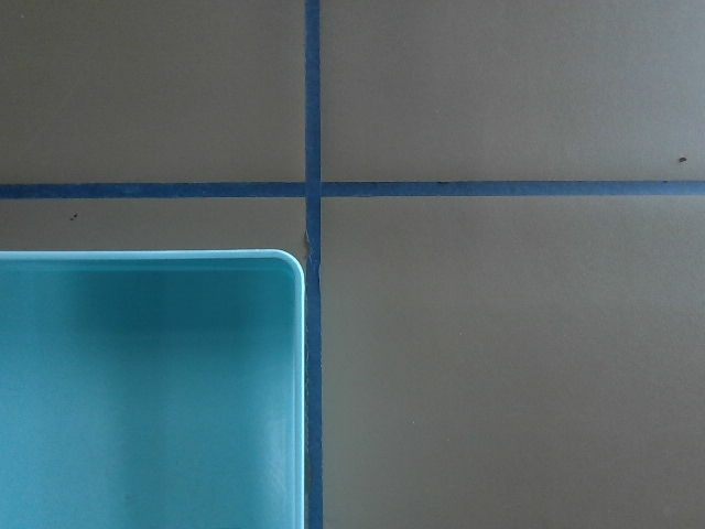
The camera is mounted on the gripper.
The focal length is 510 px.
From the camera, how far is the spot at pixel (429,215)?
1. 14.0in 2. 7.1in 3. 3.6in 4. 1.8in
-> 1.
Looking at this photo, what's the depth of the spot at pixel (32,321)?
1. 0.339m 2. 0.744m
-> 1.
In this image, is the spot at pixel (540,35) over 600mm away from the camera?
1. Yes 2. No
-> 2.
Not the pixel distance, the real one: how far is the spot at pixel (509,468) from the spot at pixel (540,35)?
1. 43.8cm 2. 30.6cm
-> 2.
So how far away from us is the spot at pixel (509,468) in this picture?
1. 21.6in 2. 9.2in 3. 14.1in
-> 3.
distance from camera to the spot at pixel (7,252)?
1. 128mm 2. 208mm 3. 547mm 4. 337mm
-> 4.
